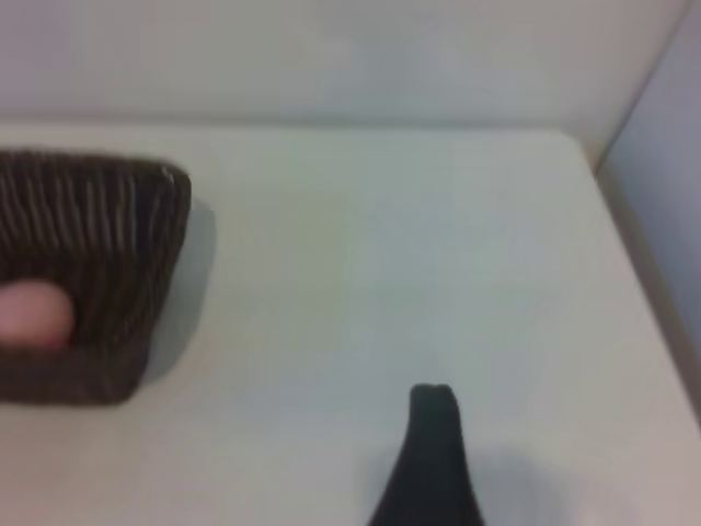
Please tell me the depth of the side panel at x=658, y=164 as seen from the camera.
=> The depth is 29.0 inches.
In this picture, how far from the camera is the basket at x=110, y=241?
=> Its depth is about 23.6 inches.
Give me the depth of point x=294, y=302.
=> Depth: 24.5 inches.
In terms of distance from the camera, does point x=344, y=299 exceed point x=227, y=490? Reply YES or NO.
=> YES
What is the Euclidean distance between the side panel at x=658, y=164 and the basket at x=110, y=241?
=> They're about 26.6 inches apart.
